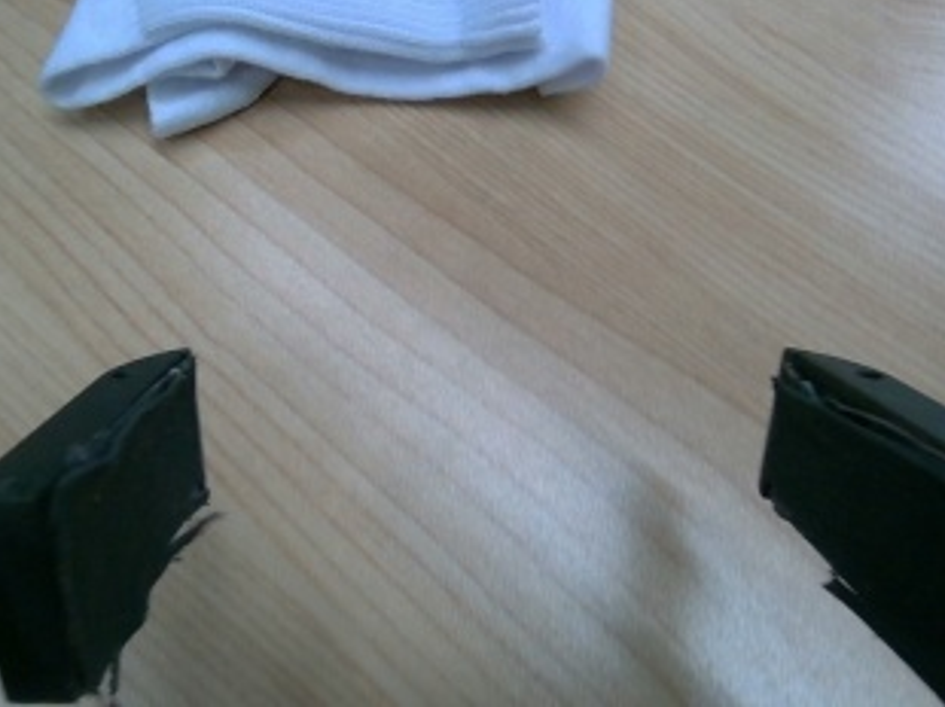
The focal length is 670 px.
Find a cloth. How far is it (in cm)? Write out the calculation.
Position in the image: (397, 38)
Edge pixels: (50, 56), (608, 56)
Size in pixels = 608 - 50 = 558 px
Real size ≈ 13.5 cm
Distance from the camera = focal length * real size / size in pixels = 670 * 13.5 / 558 = 16.2 cm
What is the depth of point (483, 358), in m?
0.14
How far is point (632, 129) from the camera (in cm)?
16.6
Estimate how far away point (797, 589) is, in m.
0.12
